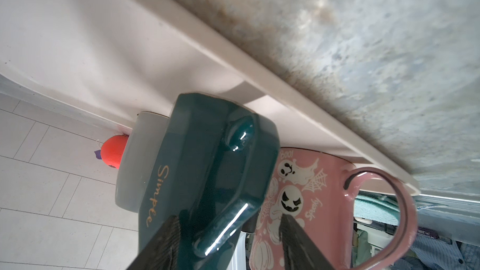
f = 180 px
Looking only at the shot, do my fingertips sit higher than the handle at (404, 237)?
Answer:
Yes
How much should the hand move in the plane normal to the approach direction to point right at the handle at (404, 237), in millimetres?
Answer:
Right by 115 mm; down by 25 mm
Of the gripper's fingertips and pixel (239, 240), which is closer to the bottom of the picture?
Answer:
Pixel (239, 240)
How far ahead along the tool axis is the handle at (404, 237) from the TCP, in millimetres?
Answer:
Approx. 9 mm
